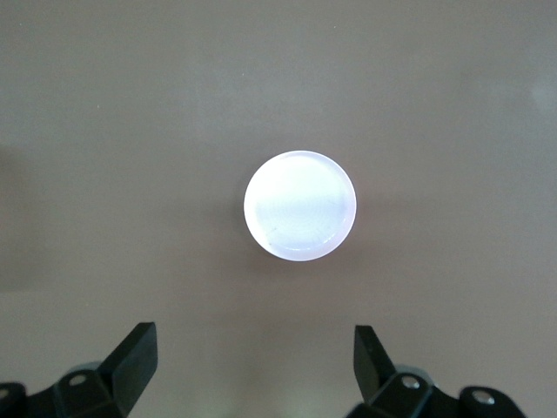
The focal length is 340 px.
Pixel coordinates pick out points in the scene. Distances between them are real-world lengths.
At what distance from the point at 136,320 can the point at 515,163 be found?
71.3 cm

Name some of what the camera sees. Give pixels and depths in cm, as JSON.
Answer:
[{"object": "pink plate", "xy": [300, 206], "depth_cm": 56.7}]

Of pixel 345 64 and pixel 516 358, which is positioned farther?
pixel 516 358

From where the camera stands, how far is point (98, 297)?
60.1cm

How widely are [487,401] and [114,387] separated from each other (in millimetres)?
116

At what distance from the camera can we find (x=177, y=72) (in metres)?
0.532

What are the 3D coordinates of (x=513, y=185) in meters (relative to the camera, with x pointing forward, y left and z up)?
(0.561, -0.393, 0.043)

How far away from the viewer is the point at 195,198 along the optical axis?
569 millimetres

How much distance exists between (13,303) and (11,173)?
0.236 metres

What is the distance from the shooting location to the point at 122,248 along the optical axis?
0.585 m

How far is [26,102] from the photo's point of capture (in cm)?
54.0

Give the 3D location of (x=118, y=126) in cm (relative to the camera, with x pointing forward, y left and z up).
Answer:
(54.7, 26.5, 13.7)

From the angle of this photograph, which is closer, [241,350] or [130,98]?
[130,98]

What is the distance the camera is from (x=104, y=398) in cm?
10.2

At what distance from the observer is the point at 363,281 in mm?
593

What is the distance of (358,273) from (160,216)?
1.166 ft

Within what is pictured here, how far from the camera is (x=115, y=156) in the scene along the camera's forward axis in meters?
0.556

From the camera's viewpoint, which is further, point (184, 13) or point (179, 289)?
point (179, 289)
